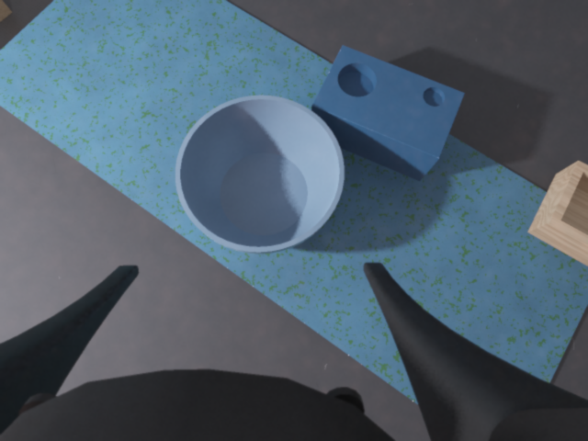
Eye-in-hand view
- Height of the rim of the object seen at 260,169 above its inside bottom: 6 centimetres
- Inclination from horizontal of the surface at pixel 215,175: 54 deg
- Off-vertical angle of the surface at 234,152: 37 deg
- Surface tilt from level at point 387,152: 90 deg
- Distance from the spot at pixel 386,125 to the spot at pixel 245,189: 14 centimetres
